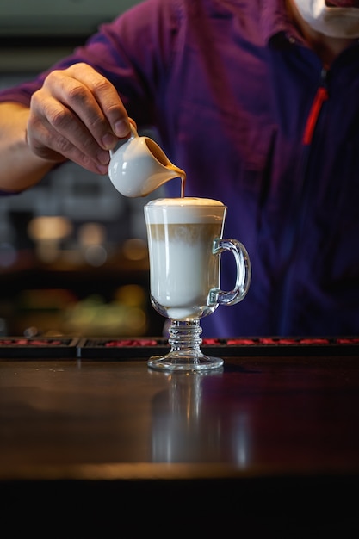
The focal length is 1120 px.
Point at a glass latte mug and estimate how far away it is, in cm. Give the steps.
Location: (189, 275)
Opposite edges: (189, 197), (189, 369)
Apparent size = 369 - 197 = 172 px
True size ~ 15.0 cm
Depth = focal length * true size / apparent size = 1120 * 15.0 / 172 = 97.7 cm
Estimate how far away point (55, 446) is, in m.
0.725
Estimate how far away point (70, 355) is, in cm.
102.7
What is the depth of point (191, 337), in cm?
98.5
